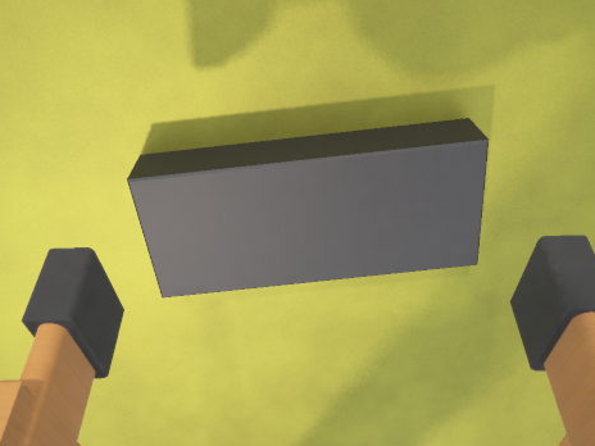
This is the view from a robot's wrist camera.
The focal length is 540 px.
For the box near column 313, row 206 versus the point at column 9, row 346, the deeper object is the point at column 9, row 346.
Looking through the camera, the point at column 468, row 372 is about 10.7 inches away.
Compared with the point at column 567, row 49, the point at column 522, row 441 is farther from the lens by 4.2 inches.
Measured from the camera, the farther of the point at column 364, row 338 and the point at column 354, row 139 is the point at column 364, row 338.
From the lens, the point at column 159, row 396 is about 10.7 inches away.
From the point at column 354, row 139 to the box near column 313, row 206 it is 1.1 inches.
